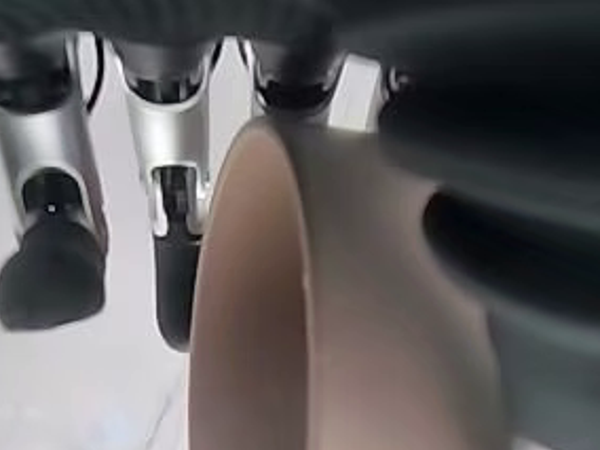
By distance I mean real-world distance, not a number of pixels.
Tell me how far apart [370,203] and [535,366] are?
0.034m

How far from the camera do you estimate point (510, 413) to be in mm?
79

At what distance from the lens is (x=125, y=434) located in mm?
706

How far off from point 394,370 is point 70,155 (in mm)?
70

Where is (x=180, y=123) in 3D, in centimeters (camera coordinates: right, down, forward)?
(-2.4, -1.9, 13.5)

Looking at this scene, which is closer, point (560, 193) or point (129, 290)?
point (560, 193)

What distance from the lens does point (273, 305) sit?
0.493 feet

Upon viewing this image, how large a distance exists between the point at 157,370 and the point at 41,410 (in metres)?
0.137

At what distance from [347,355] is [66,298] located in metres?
0.058

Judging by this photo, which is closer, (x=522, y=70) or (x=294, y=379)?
(x=522, y=70)

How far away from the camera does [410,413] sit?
0.084 meters

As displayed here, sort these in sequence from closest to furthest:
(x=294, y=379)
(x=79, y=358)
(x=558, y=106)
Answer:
1. (x=558, y=106)
2. (x=294, y=379)
3. (x=79, y=358)

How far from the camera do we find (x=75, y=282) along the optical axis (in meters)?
0.117

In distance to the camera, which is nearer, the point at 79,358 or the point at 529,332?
the point at 529,332

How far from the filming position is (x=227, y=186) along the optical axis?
0.137 meters

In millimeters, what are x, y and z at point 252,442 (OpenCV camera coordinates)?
(-12, 53, 153)

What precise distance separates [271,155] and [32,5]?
48 mm

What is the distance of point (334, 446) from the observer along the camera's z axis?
0.264 ft

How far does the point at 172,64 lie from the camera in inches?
4.59

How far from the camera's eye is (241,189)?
0.446 feet

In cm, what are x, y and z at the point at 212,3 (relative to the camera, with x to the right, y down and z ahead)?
(-1.1, -2.5, 8.4)

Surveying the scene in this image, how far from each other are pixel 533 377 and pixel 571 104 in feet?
0.096

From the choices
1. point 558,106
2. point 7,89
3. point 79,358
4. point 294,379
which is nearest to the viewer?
point 558,106
